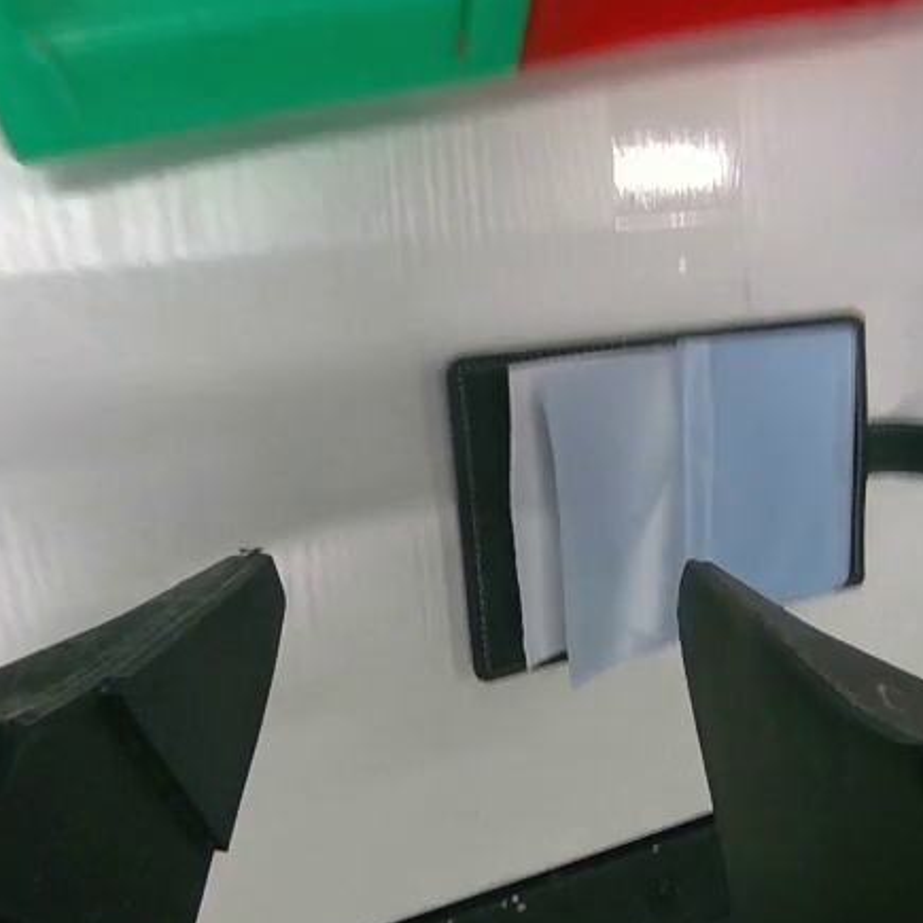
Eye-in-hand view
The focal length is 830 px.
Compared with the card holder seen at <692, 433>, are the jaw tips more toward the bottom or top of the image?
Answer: Bottom.
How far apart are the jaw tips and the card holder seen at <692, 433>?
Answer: 14.7 cm.
